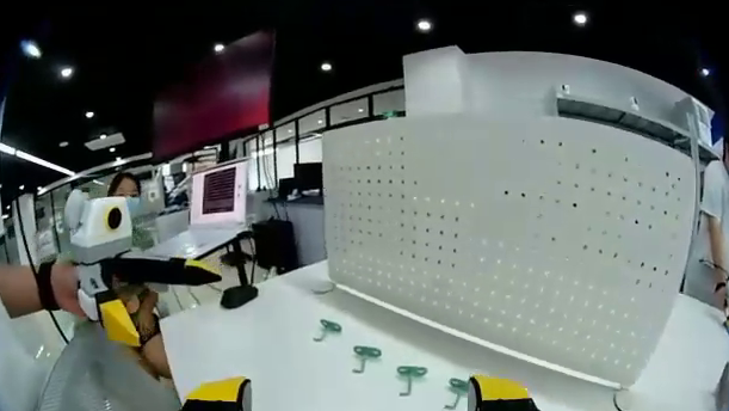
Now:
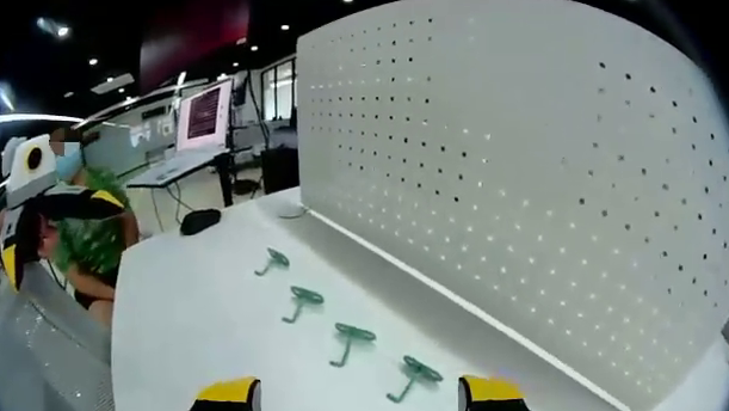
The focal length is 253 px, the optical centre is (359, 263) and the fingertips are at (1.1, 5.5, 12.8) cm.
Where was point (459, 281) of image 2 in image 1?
[464, 323]
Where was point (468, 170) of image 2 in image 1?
[460, 229]
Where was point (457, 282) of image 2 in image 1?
[462, 324]
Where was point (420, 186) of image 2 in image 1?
[425, 251]
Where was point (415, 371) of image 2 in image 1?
[458, 388]
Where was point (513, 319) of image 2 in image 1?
[511, 341]
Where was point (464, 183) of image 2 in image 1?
[458, 240]
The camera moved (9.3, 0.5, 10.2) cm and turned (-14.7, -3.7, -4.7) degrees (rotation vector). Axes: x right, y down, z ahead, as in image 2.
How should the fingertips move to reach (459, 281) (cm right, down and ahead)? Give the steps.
Same point in image 1: (464, 323)
Lens distortion: too large to triangulate
Depth ≈ 29.2 cm
Right of the camera ≈ 12.3 cm
Down from the camera ≈ 2.2 cm
From the fingertips = (right, down, depth) - fingertips = (12.3, 2.2, 29.2) - (1.1, 5.5, 12.8) = (11.2, -3.3, 16.4) cm
Would the fingertips close on that exact spot? no
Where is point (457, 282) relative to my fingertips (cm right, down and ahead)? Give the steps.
Same point in image 1: (462, 324)
Lens distortion: too large to triangulate
Depth ≈ 29.6 cm
Right of the camera ≈ 12.2 cm
Down from the camera ≈ 2.4 cm
From the fingertips = (right, down, depth) - fingertips = (12.2, 2.4, 29.6) - (1.1, 5.5, 12.8) = (11.1, -3.1, 16.8) cm
Would the fingertips close on that exact spot? no
